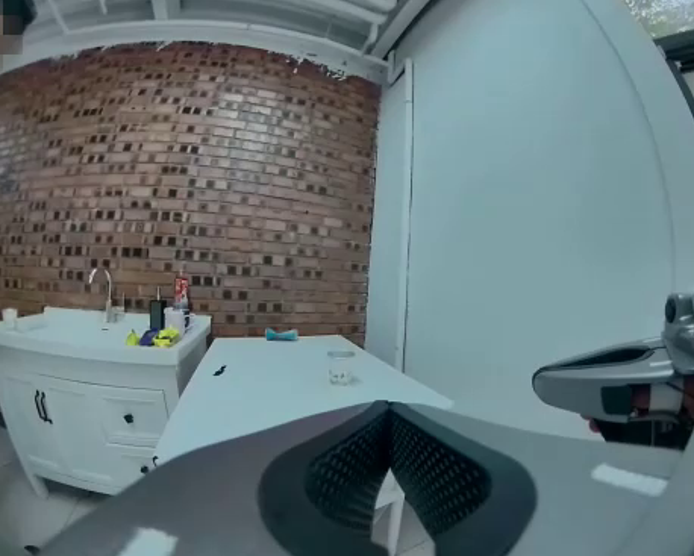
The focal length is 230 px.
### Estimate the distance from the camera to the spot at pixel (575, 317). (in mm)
~344 mm

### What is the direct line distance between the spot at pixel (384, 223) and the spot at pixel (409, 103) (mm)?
~666 mm

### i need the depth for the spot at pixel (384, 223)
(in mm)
~1206 mm

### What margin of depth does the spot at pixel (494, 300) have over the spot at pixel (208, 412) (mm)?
~170 mm

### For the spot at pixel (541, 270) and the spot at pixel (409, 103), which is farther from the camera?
the spot at pixel (409, 103)

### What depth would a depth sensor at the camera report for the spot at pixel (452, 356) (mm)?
~693 mm

